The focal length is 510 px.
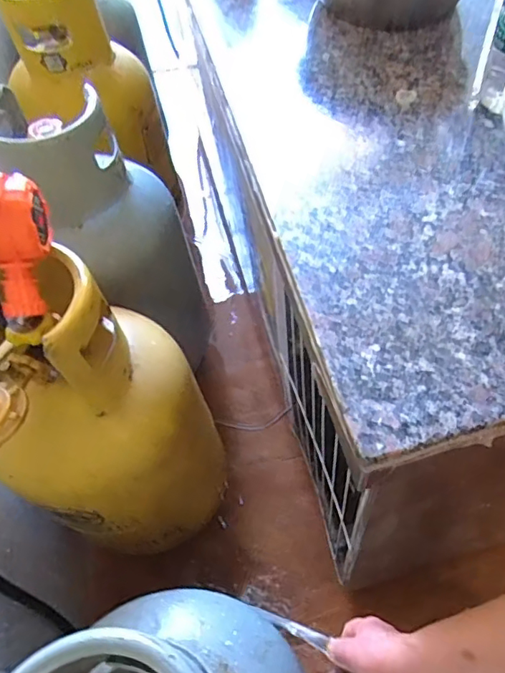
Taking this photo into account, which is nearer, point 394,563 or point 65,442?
point 65,442

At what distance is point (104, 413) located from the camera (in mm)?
708

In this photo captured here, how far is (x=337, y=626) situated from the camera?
97.3 centimetres

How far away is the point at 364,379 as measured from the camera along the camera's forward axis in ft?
1.276

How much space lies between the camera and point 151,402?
73.1 cm

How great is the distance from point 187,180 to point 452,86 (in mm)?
1523

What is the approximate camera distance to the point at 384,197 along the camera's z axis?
50.8 cm

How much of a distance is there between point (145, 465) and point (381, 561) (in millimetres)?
603

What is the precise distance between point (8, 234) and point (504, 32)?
1.833 ft

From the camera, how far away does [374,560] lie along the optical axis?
1032 millimetres

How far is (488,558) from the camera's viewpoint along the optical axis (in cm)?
101.2

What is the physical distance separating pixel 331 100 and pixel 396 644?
580 millimetres

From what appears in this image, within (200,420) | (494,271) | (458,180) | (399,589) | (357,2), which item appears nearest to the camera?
(494,271)

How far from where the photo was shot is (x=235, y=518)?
110.1 cm

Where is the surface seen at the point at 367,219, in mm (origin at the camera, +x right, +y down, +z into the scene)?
(116, -109, 494)

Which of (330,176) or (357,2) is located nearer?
(330,176)

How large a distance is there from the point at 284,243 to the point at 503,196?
8.92 inches

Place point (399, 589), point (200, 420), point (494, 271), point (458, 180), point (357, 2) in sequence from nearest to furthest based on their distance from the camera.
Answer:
point (494, 271) < point (458, 180) < point (357, 2) < point (200, 420) < point (399, 589)

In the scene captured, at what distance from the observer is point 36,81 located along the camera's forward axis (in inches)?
46.96

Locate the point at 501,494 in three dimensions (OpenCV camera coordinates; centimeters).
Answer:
(57.8, 36.6, 107.1)

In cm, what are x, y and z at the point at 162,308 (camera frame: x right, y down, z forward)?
(-23.0, -6.6, 149.9)

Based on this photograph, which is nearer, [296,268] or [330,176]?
[296,268]

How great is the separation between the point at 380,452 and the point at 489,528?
35.23 inches
